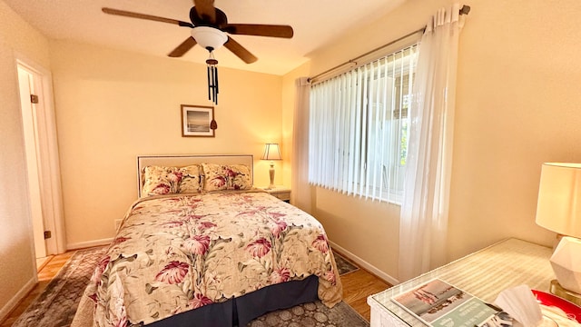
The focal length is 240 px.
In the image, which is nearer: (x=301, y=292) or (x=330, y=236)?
(x=301, y=292)

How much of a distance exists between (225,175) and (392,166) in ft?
6.56

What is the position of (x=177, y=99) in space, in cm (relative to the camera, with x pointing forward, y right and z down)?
(328, -157, -89)

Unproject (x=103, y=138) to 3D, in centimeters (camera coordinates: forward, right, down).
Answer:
(296, -234, -31)

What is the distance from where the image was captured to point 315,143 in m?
3.18

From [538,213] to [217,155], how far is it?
330 cm

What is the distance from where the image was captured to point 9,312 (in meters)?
1.81

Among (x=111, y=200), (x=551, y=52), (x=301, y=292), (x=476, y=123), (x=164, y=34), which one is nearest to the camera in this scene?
(x=551, y=52)

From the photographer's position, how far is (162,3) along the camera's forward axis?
1.97 m

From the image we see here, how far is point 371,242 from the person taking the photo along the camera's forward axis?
7.87ft

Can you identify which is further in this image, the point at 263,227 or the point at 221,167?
the point at 221,167

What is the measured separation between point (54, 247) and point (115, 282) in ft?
7.79

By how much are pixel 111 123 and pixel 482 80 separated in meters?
3.79

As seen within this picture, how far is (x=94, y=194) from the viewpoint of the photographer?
9.69 feet

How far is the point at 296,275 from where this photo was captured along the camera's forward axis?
5.84 ft

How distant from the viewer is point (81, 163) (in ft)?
9.45

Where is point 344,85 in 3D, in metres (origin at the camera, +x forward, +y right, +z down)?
(2.65, 0.61, -0.87)

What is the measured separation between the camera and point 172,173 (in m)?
2.87

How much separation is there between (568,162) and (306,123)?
7.94 feet

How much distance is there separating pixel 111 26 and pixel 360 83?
2606 mm

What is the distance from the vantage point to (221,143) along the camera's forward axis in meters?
3.60

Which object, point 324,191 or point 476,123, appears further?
point 324,191

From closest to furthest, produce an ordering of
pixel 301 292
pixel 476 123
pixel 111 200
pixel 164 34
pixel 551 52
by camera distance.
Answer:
pixel 551 52
pixel 476 123
pixel 301 292
pixel 164 34
pixel 111 200
